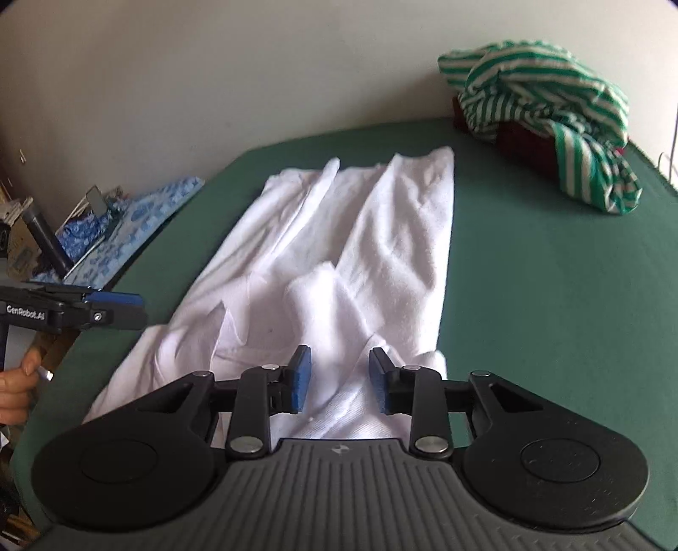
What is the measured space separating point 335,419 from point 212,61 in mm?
708

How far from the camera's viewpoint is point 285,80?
1.743 ft

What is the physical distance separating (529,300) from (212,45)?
2.334ft

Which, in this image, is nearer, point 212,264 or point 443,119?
point 212,264

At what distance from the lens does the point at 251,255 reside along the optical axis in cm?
31.4

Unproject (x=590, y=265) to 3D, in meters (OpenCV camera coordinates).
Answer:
(0.199, -0.008, 0.193)

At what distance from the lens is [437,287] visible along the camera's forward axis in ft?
0.707

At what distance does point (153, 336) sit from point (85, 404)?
131 mm

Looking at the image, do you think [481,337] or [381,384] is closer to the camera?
[381,384]

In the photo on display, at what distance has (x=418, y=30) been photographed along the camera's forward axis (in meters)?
0.403

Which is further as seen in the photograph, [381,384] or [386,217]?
[386,217]

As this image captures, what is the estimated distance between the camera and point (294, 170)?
1.440ft

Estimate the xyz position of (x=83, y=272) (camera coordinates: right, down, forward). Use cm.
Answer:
(-54.7, -0.7, 50.5)

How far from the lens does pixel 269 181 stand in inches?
16.78

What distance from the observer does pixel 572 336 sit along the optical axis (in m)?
0.162

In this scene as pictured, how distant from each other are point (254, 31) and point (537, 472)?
0.695m

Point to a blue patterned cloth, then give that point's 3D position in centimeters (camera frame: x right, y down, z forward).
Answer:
[140,212], at (-47.4, -15.1, 62.8)

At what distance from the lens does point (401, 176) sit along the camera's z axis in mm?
348
